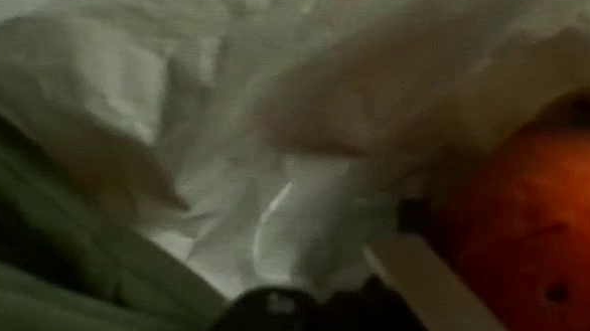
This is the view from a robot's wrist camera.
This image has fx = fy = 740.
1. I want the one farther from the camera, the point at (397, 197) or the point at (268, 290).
The point at (397, 197).
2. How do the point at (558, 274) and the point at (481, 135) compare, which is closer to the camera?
The point at (558, 274).
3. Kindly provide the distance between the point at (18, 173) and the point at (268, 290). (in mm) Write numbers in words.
Sixty-two millimetres.
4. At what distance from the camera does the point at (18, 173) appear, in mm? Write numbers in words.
One hundred fifty-four millimetres.
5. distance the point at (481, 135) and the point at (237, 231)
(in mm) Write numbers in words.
Fifty-six millimetres.
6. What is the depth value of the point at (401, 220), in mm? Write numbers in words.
One hundred fifty-two millimetres.
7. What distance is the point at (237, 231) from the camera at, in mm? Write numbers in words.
One hundred sixty-three millimetres.
